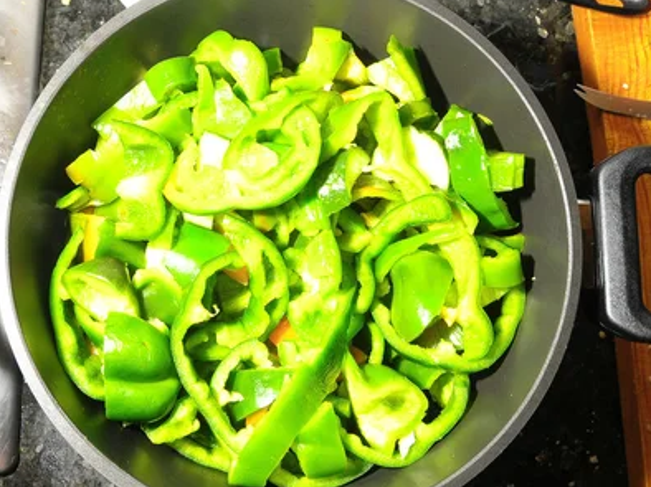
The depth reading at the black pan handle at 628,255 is 20.3 inches.
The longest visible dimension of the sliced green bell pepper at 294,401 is 4.0 inches.
